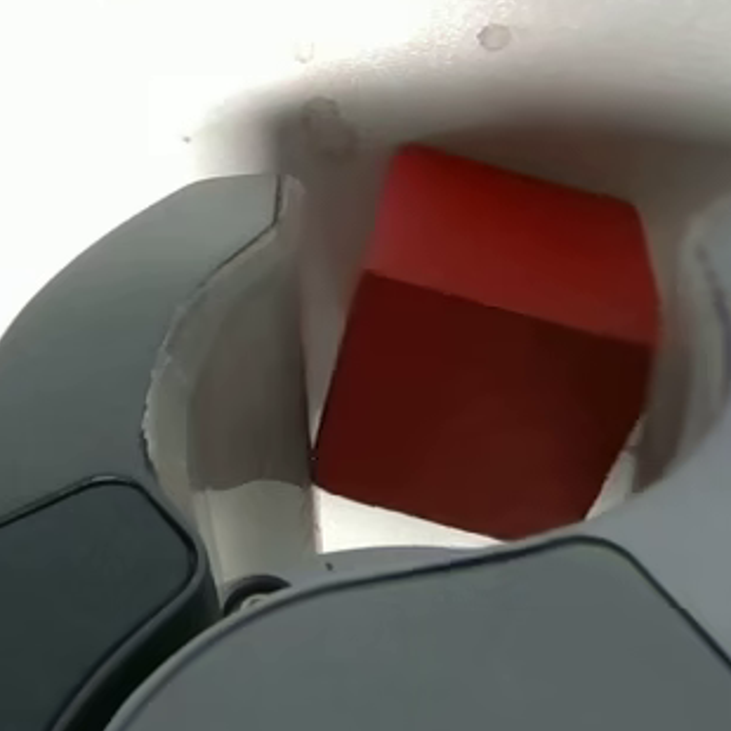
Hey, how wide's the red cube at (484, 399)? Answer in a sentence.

The span of the red cube at (484, 399) from edge to edge is 3.7 cm.

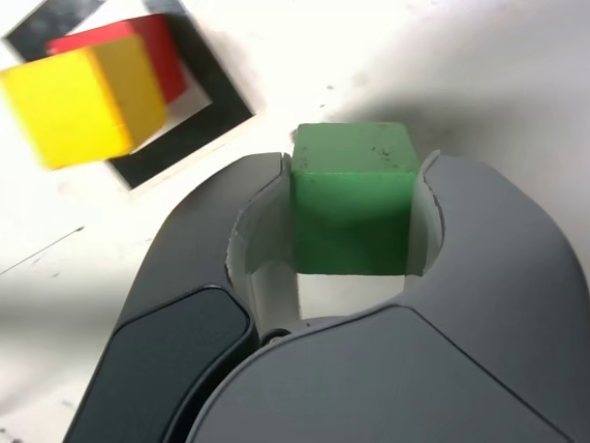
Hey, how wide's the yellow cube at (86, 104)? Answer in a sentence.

The span of the yellow cube at (86, 104) from edge to edge is 3.9 cm.

